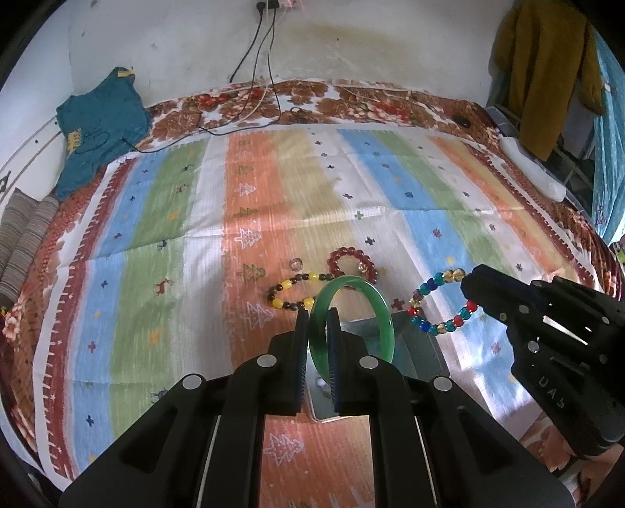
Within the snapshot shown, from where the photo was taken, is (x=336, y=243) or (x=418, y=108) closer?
(x=336, y=243)

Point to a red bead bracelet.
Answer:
(352, 262)

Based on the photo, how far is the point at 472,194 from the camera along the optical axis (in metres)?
0.523

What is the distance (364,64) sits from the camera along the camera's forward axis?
0.774 metres

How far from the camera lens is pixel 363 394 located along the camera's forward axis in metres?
0.066

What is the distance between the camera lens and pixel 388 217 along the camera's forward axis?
416 millimetres

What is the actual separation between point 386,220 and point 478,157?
2.114ft

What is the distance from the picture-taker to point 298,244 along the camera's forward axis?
372 millimetres

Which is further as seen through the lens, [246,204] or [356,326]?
[246,204]

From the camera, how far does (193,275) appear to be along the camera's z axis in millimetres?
317

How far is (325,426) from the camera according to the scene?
0.213m

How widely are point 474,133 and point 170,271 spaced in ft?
3.957

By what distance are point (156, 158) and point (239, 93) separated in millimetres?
460

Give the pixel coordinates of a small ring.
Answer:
(296, 265)

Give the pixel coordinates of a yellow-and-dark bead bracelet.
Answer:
[291,291]

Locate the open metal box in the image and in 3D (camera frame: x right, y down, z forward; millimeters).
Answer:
(414, 340), at (114, 97, 253)

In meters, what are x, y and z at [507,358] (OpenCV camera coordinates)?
(0.296, 0.156, 0.261)

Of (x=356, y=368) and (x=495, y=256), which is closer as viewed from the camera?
(x=356, y=368)

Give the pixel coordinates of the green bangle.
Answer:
[385, 317]

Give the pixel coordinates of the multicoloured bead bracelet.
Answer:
[434, 301]

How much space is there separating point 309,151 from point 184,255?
0.385 meters

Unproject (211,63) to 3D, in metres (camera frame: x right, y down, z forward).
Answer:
(-0.423, -0.779, 0.654)

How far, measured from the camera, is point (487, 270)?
0.127m
